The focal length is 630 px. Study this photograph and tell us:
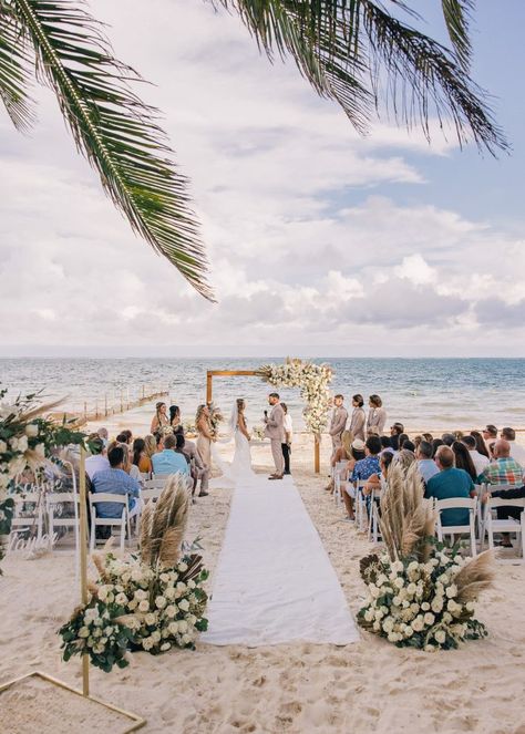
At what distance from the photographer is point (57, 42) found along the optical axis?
3400 millimetres

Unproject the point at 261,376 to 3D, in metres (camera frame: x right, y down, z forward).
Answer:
(-0.01, 0.23, 14.38)

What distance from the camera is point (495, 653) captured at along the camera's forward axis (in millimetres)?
4699

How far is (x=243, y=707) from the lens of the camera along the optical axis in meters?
3.96

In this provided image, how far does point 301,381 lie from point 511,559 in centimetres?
761

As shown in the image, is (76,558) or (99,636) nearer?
(99,636)

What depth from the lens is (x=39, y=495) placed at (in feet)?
24.9

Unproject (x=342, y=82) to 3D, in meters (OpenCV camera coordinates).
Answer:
(0.42, -1.49, 3.31)

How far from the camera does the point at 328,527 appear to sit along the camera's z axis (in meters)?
9.02

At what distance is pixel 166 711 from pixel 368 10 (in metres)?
4.04

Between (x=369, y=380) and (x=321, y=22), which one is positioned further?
(x=369, y=380)

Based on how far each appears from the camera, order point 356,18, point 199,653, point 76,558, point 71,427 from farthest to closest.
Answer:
point 76,558 > point 199,653 > point 71,427 > point 356,18

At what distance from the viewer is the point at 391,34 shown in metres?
2.87

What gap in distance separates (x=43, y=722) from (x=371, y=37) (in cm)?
414

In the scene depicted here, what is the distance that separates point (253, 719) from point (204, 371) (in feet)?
233

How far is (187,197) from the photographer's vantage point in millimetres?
3561

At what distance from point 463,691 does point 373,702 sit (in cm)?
61

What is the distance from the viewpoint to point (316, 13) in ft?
9.74

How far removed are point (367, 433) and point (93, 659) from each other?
833cm

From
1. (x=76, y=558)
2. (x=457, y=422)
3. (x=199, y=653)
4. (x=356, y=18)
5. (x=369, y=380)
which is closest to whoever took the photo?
(x=356, y=18)

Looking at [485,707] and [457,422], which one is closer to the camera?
[485,707]

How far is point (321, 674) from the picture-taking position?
14.2 feet

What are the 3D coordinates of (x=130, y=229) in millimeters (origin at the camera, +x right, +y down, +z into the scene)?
(-787, -817, 3770)
